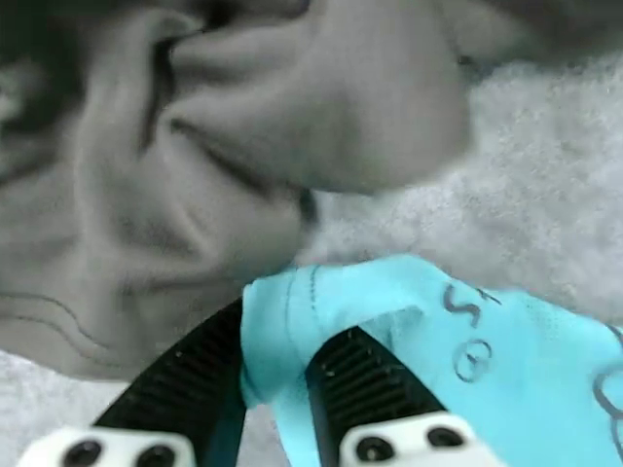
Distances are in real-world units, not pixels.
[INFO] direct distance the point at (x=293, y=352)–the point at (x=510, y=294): 5.7 cm
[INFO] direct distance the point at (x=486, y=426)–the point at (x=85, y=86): 12.7 cm
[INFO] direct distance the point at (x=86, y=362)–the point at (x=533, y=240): 12.1 cm
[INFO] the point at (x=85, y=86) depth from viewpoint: 10.3 cm
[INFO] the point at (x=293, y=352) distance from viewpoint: 10.4 cm
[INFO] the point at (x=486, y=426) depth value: 11.2 cm
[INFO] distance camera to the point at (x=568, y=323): 11.1 cm
